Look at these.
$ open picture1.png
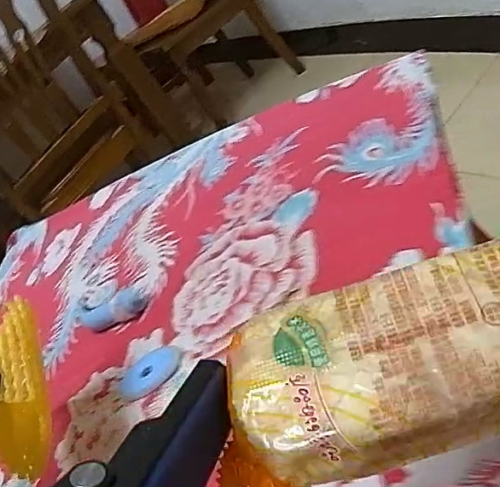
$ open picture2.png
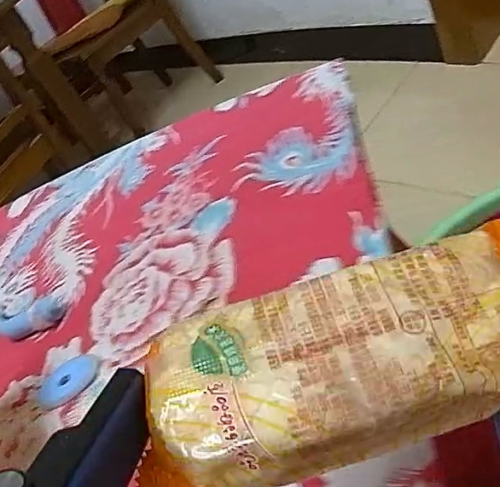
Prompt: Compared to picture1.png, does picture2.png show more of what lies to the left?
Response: No.

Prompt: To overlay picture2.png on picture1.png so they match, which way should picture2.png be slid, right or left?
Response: Right.

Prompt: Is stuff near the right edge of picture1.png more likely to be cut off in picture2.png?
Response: No.

